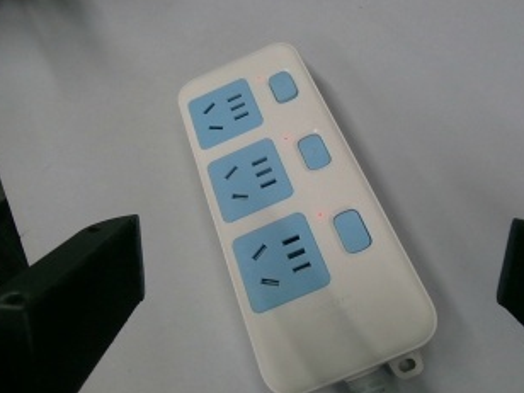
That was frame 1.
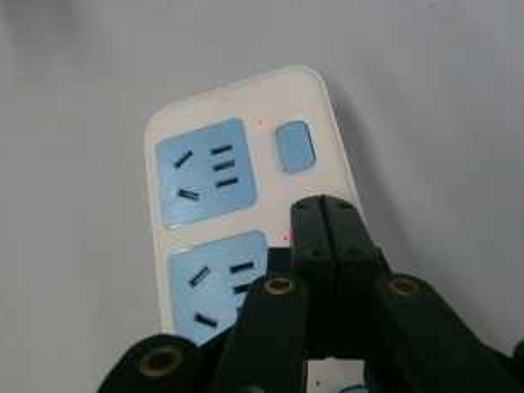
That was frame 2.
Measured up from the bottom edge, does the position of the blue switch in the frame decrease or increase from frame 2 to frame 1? decrease
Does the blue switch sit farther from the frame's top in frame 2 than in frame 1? no
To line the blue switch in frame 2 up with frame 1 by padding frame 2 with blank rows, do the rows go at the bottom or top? top
